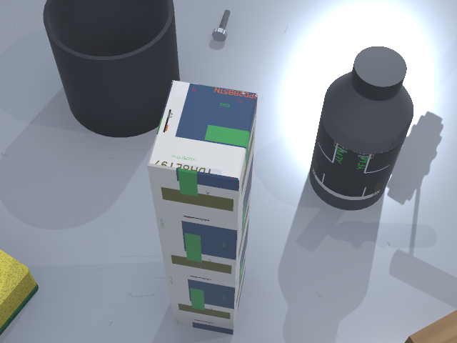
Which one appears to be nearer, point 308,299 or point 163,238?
point 163,238

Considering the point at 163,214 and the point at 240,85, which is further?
the point at 240,85

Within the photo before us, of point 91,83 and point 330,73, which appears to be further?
point 330,73

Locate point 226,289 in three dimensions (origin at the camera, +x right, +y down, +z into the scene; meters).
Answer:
(-0.001, 0.063, 0.380)

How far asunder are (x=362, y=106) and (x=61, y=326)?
232 mm

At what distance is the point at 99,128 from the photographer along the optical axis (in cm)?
51.6

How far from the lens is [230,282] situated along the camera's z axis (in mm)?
372

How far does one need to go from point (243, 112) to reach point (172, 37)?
19.5 centimetres

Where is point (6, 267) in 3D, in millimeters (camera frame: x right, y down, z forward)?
(-137, 59, 433)

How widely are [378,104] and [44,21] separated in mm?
223

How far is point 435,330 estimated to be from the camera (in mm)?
424

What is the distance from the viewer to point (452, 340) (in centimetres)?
42.1

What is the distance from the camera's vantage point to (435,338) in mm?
422

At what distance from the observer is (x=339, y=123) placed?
0.42 m

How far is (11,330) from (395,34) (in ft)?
1.22

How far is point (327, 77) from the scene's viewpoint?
0.55 m

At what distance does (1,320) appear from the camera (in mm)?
433
